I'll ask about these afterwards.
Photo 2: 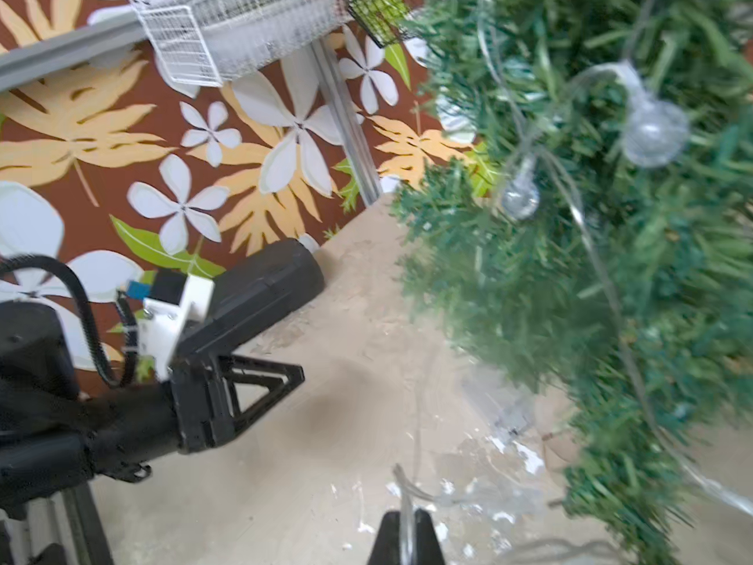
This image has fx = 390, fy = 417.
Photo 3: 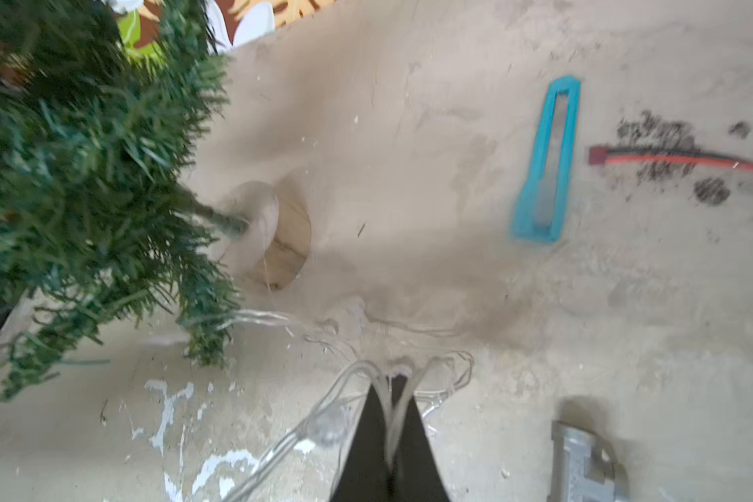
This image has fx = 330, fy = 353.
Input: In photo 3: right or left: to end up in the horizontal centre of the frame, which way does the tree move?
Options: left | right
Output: right
